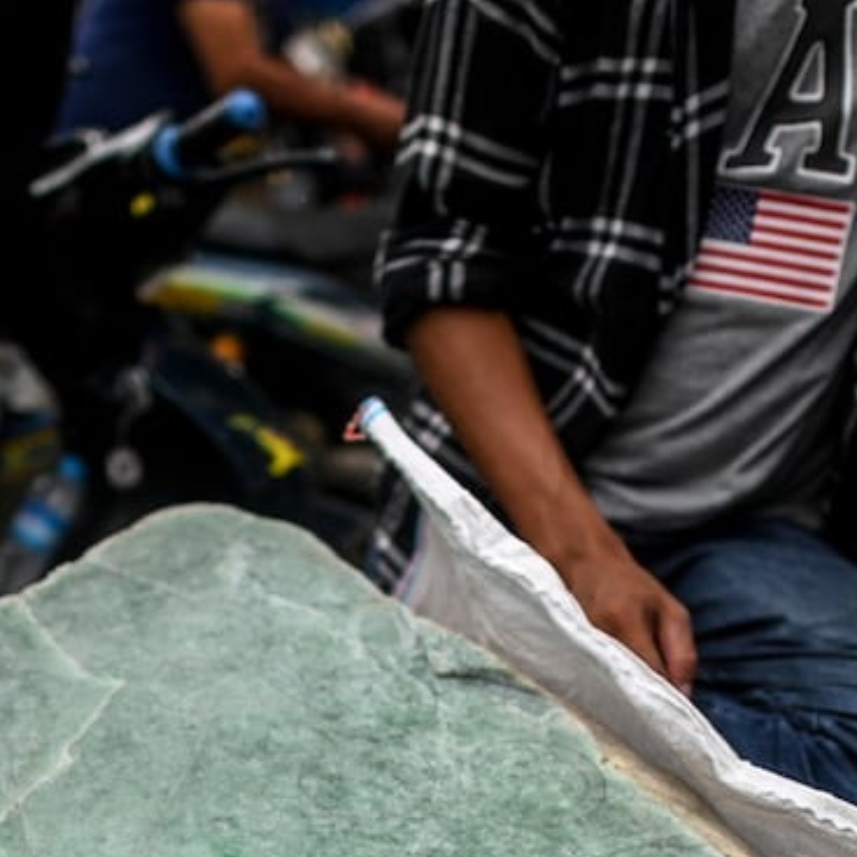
straight-line distance the blue jeans @ column 830, row 683 to the handlebar grip @ column 206, row 133 (meters):
1.00
the handlebar grip @ column 206, row 133 tip-to-tip length (meters):
0.12
